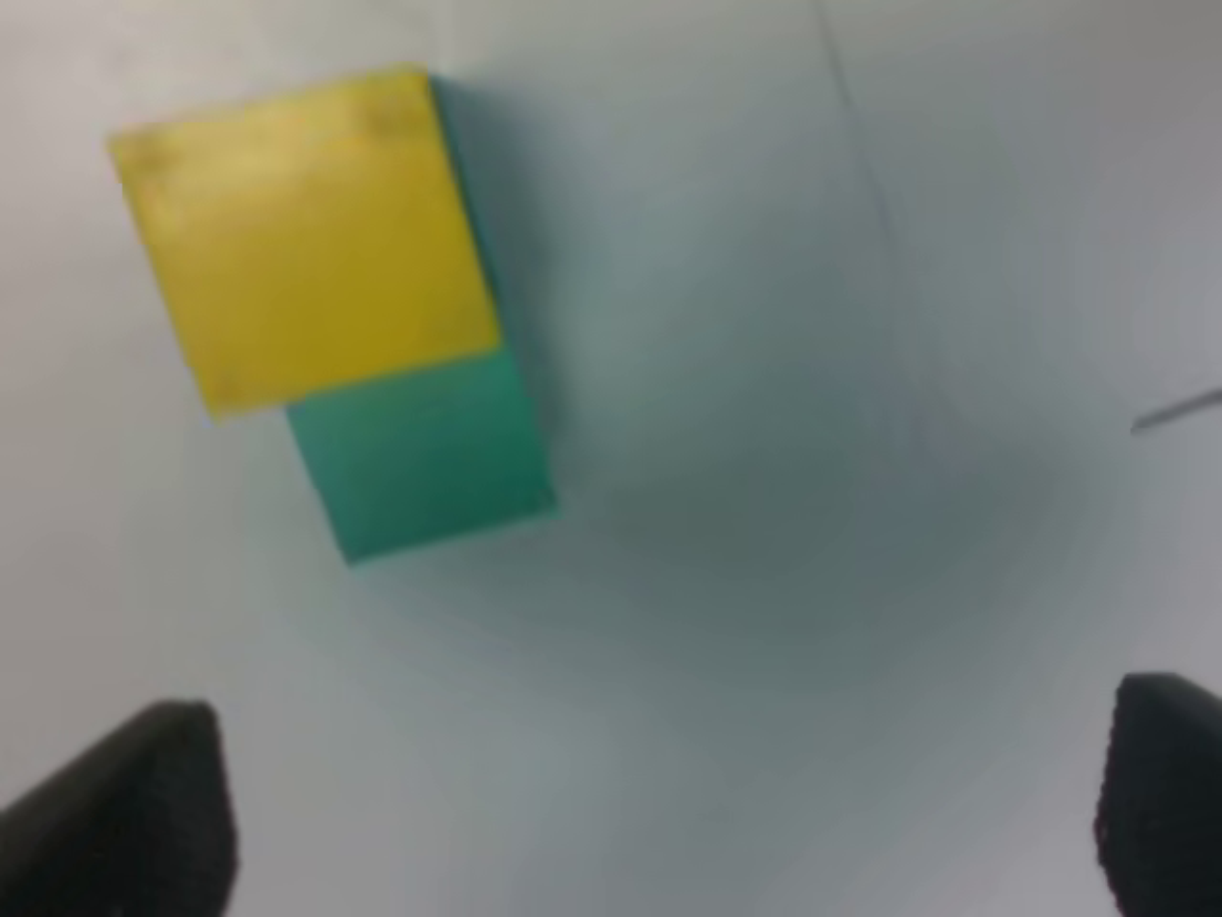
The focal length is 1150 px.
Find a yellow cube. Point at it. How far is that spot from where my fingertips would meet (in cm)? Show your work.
Where the fingertips would meet: pixel (651, 761), depth ≈ 12.0 cm
Yellow cube: pixel (308, 230), depth ≈ 17.4 cm
Ahead = object depth - fingertip depth = 17.4 - 12.0 = 5.4 cm
Right of the fingertips ≈ -5.0 cm
Down from the fingertips ≈ -6.6 cm
Total distance = √(ahead² + right² + down²) = √(5.4² + (-5.0)² + (-6.6)²) = 9.9 cm
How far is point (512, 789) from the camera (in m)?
0.252
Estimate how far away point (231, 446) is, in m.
0.223
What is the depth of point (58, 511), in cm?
22.1
